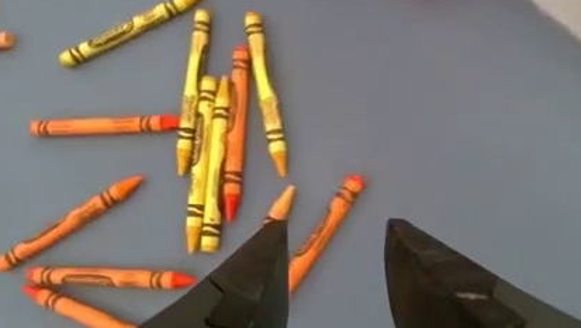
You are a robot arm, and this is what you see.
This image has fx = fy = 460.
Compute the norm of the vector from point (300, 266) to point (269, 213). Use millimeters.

31 mm

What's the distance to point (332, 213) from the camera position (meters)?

Somewhere near 0.225 m.

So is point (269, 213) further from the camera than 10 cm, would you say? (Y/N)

Y

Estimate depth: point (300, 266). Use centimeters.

Approximately 22.3 cm.

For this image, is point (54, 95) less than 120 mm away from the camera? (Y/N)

N

